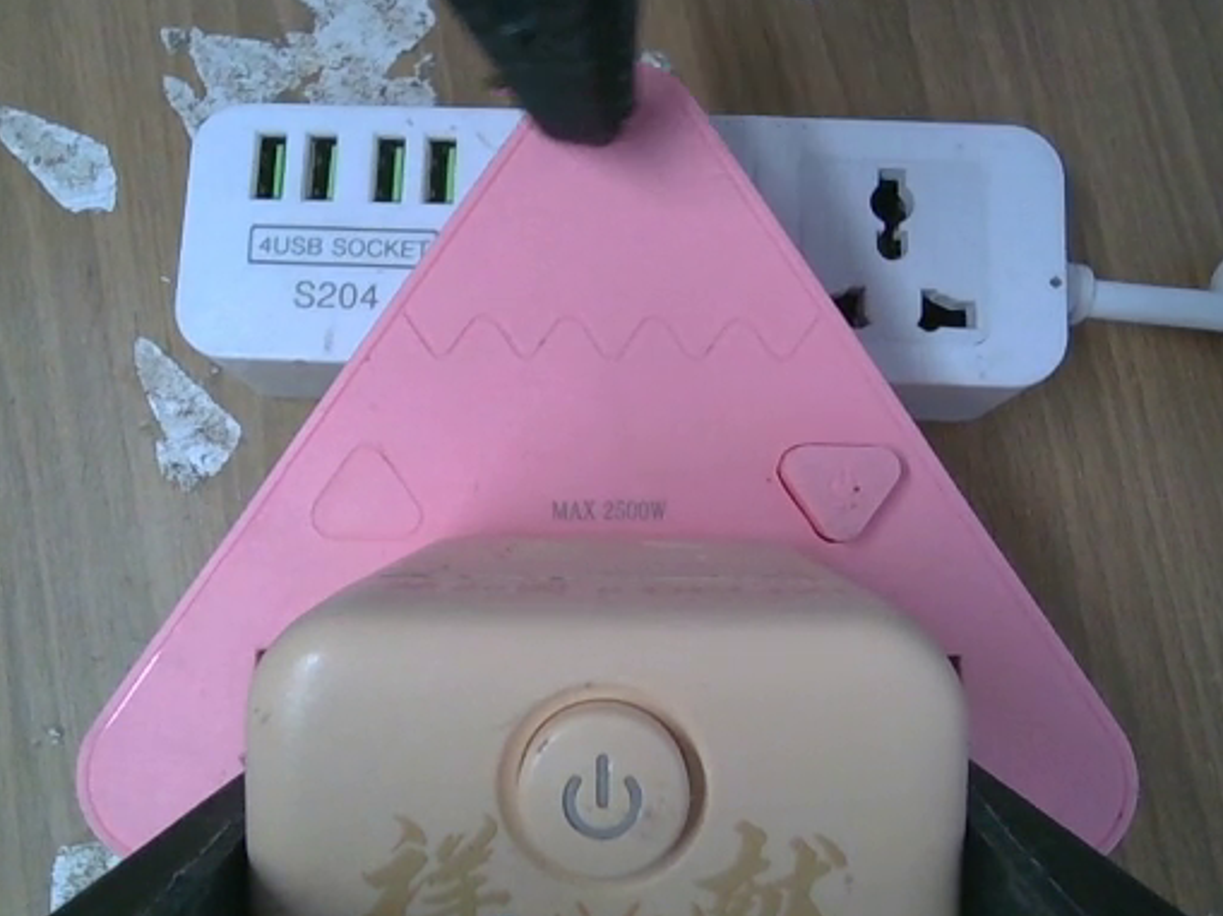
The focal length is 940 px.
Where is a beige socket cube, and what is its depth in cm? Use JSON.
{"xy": [597, 799], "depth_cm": 7.0}
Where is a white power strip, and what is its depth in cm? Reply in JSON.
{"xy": [926, 227], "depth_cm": 16.7}
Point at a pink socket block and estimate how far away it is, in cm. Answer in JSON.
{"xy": [611, 354], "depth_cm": 12.9}
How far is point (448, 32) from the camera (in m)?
0.205
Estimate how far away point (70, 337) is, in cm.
19.8
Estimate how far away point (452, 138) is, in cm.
17.0
